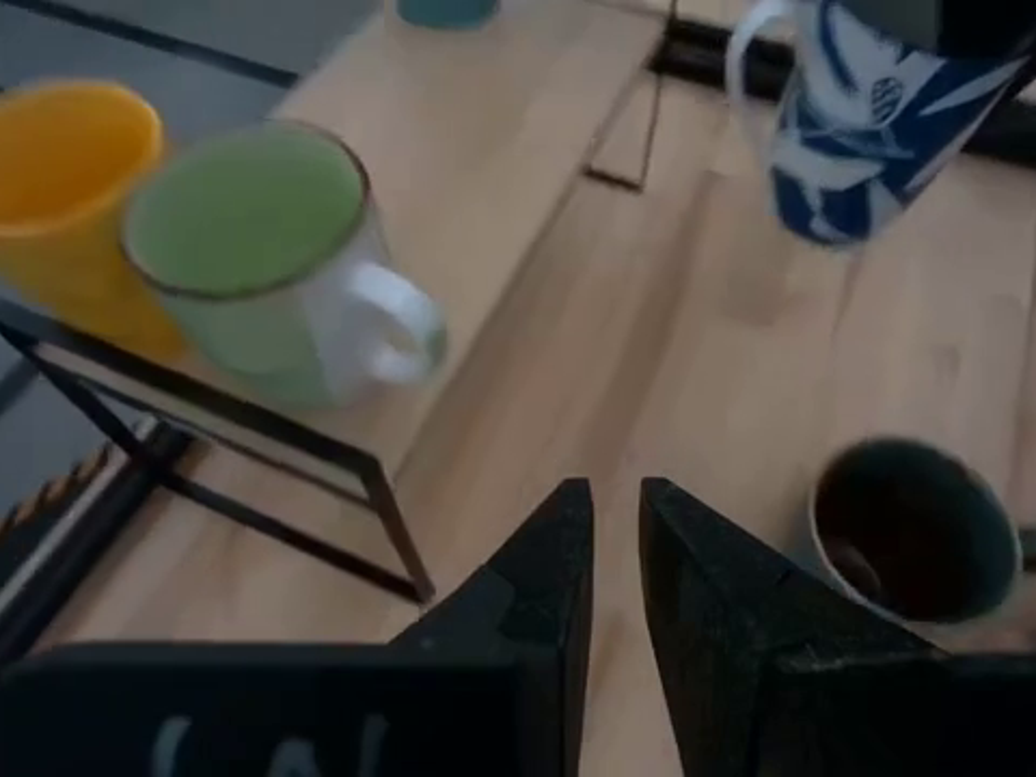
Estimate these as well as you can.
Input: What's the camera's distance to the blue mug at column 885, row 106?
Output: 27.2 centimeters
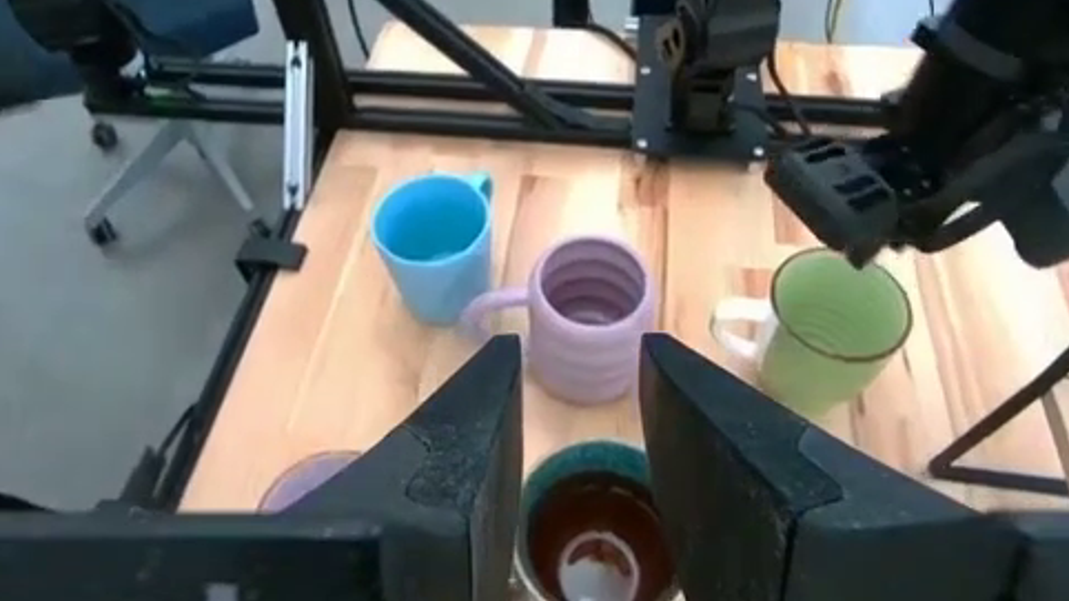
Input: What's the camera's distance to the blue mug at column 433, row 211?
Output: 57.4 centimeters
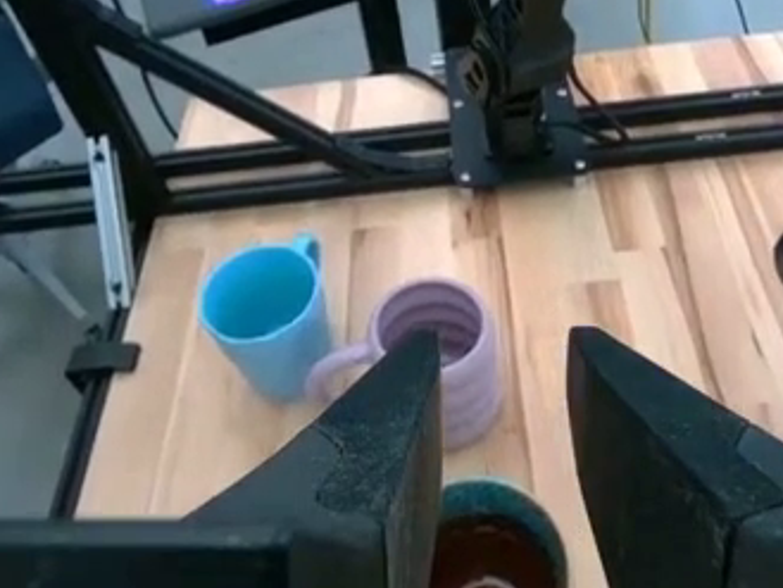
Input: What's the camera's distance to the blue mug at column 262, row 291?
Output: 60.1 centimeters
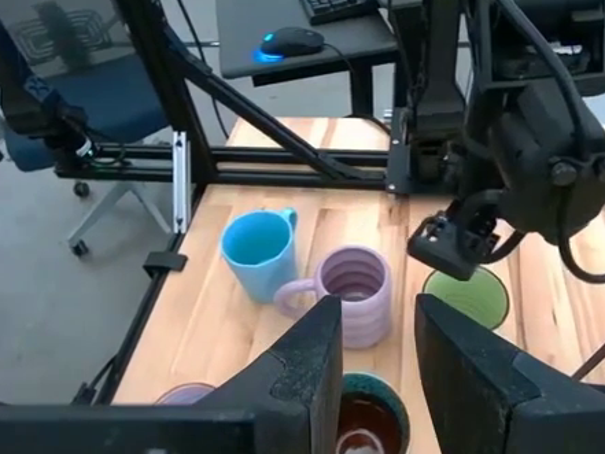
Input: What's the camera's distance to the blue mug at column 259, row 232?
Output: 57.8 centimeters
